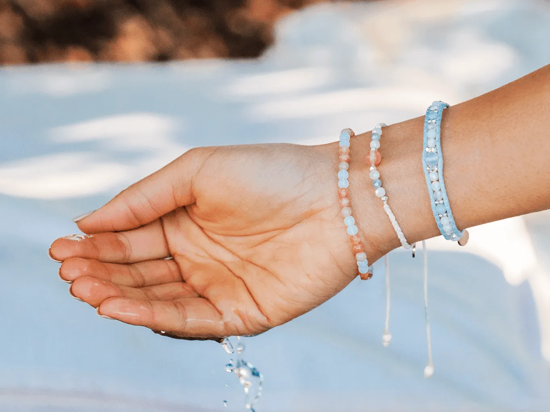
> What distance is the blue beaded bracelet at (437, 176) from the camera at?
50.1 cm
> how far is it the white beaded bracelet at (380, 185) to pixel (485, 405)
18.8 cm
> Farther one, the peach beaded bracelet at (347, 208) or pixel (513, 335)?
pixel (513, 335)
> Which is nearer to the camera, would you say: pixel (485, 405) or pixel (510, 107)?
pixel (510, 107)
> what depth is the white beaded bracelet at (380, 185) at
51.3 cm
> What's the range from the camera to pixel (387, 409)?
65.0 cm
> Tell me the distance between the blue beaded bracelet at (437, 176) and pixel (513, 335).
20.9 cm
